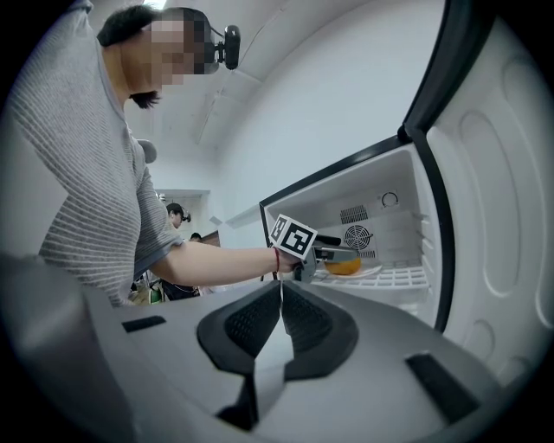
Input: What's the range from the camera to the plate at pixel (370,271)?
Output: 0.275 m.
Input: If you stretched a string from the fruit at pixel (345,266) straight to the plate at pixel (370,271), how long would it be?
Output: Roughly 0.066 m in a straight line.
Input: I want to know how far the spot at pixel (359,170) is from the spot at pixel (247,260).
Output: The distance is about 0.277 m.
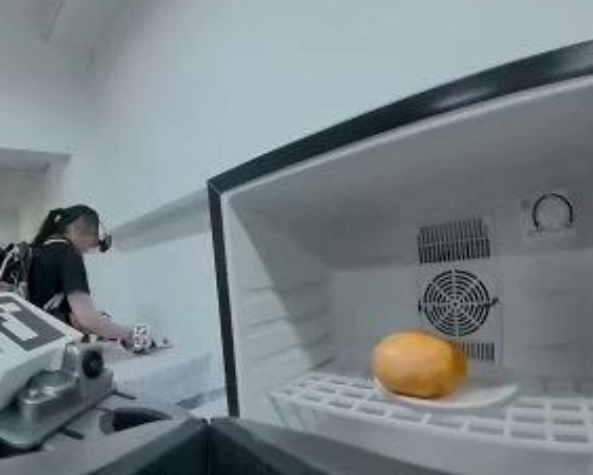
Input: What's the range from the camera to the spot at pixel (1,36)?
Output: 1.554 m.
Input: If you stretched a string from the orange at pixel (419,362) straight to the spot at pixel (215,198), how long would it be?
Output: Roughly 0.275 m in a straight line.
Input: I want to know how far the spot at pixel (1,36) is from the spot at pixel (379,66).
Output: The distance is about 2.731 m.
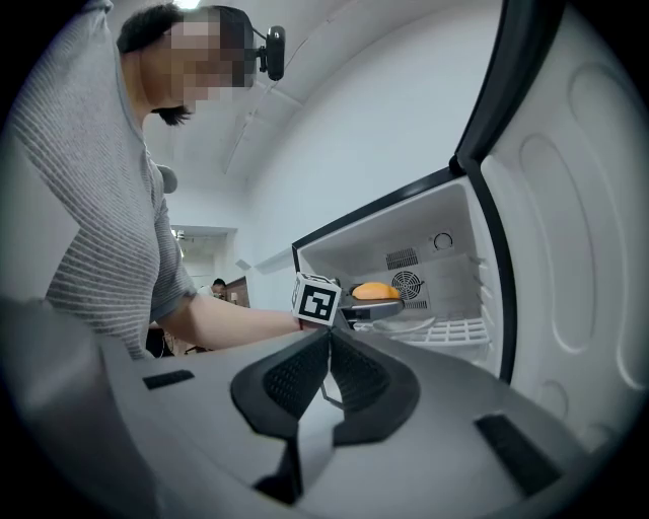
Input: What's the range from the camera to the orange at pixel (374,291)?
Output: 0.273 m.
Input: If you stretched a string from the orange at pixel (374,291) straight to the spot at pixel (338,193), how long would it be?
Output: Roughly 0.955 m in a straight line.
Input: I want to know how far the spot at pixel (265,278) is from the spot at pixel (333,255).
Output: The distance is about 1.977 m.
